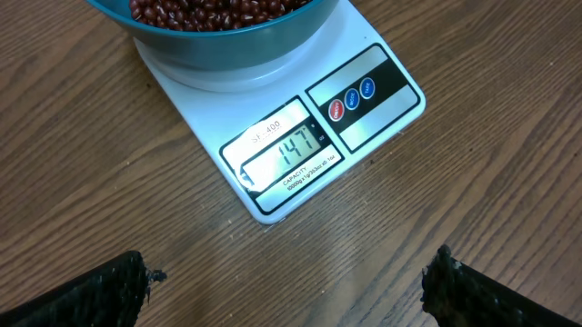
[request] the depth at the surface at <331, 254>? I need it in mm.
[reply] ~206 mm
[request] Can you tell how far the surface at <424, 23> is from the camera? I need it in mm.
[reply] ~246 mm
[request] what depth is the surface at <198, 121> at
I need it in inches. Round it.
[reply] ~8 in
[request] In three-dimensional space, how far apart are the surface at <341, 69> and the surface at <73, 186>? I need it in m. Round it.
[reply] ~0.21 m
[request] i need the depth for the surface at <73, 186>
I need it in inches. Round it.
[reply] ~8 in
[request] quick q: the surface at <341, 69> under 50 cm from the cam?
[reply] yes
